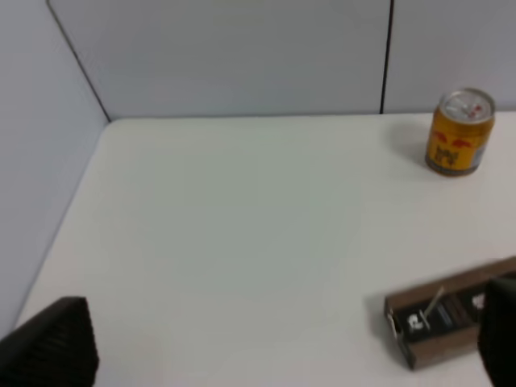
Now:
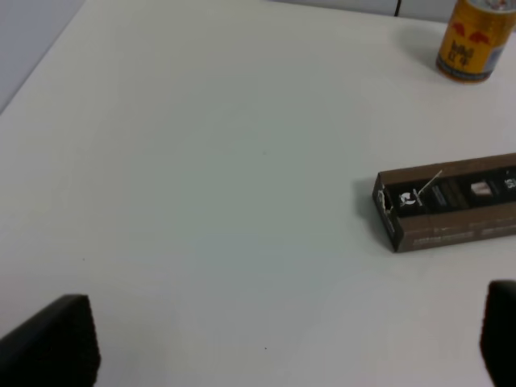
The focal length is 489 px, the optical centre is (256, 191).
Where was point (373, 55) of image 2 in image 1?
[366, 156]
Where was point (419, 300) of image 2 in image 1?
out of view
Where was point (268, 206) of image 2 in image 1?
[290, 337]
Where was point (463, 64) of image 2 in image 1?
[450, 163]
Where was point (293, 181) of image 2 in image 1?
[309, 305]
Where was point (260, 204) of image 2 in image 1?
[282, 335]
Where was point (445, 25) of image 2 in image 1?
[429, 114]
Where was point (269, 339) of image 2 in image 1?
out of view
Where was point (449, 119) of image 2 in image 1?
[445, 217]
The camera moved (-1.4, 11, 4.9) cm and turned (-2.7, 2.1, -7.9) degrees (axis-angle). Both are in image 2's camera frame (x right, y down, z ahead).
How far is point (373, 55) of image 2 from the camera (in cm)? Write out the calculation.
Match in image 1: (366, 156)
Lens distortion: small
With the camera's turn undone = (366, 156) rotated by (2.7, -2.1, 7.9) degrees = (353, 147)
Disparity in y = 147 - 55 = 92 px
Pixels from centre = 147 - 191 = -44 px
Depth = (focal length × move down - pixels from centre × move ahead) / disparity = (489 × 11 - (-44) × 4.9) / 92 = (5379 - (-215.6)) / 92 = 5594.6 / 92 = 60.8 cm
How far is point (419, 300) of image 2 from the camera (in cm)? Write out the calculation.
Match in image 1: out of view, so can't triangulate
Estimated depth ≈ 39.1 cm
